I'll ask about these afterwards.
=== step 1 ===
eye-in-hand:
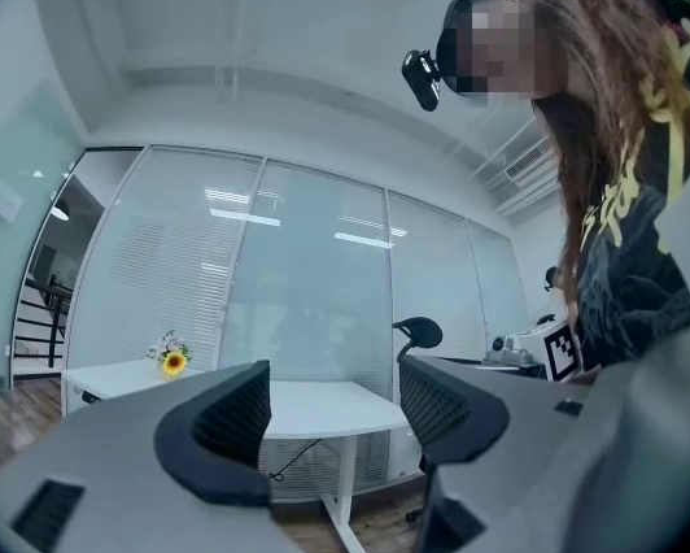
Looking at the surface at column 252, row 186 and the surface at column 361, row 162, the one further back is the surface at column 361, row 162.
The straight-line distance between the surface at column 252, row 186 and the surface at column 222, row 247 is 0.49 metres.
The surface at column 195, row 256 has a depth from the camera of 0.99 metres.
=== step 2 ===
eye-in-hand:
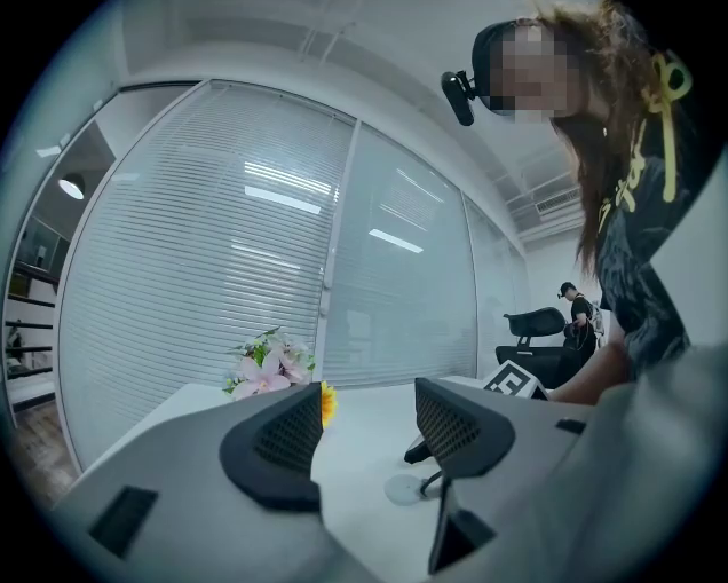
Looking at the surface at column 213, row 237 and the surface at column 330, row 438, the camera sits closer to the surface at column 330, row 438.
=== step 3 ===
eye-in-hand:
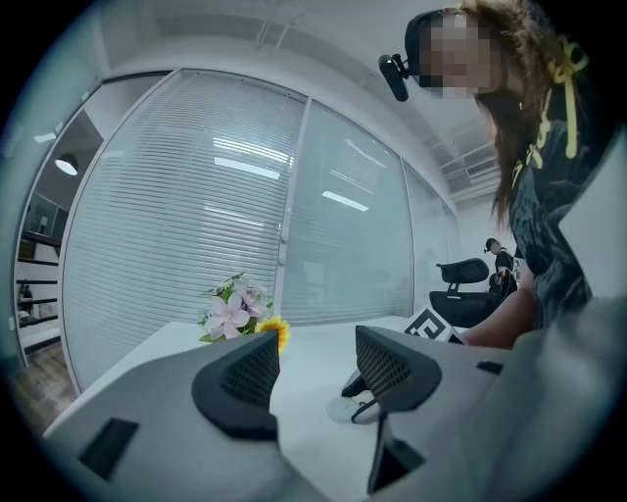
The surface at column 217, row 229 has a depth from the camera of 0.55 metres.
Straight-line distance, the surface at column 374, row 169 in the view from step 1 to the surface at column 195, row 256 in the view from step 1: 1.56 metres.
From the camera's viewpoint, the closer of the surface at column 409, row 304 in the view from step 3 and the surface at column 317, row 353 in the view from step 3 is the surface at column 317, row 353 in the view from step 3.
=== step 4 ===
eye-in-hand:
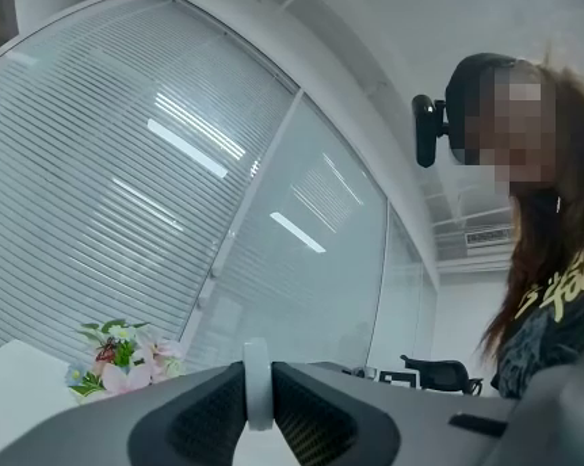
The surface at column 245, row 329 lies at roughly 0.62 metres from the camera.
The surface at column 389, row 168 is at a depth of 1.82 metres.
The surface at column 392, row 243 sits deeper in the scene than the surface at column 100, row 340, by 1.39 metres.
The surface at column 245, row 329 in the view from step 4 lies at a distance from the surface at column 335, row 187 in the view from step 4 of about 0.87 metres.
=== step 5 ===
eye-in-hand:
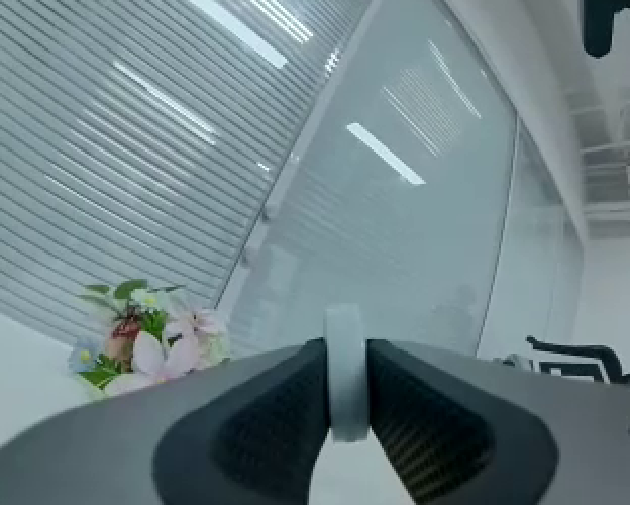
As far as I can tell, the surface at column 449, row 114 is 1.00 metres from the camera.
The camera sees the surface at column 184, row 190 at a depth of 0.58 metres.
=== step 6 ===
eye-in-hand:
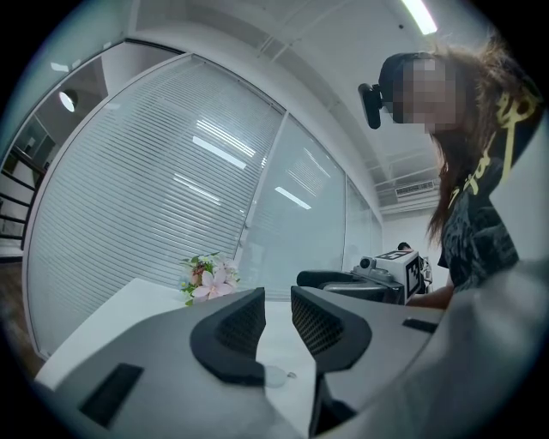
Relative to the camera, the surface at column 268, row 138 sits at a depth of 0.88 metres.
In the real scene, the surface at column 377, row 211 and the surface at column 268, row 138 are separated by 2.78 metres, point to point.
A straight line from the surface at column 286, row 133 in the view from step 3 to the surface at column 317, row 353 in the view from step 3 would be 1.10 metres long.
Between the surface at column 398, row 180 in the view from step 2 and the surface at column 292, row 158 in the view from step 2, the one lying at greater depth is the surface at column 398, row 180 in the view from step 2.
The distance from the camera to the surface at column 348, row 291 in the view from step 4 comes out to 1.06 metres.
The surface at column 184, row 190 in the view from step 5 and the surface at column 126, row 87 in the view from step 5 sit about 0.24 metres from each other.
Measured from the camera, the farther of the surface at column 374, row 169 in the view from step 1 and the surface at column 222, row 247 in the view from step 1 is the surface at column 374, row 169 in the view from step 1.
